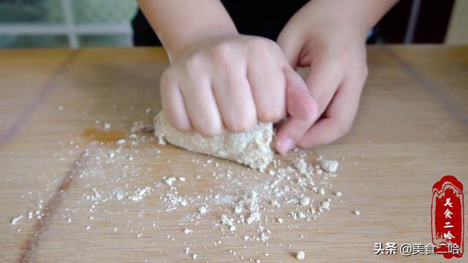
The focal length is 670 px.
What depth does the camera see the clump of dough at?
~448 mm.
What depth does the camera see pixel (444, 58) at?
~599 mm.
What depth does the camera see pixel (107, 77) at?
~570 mm.
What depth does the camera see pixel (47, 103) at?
~517 mm.
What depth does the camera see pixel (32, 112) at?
~505 mm.
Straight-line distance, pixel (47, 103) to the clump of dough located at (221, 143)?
~156 mm.
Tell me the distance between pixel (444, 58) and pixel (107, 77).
~298 mm.
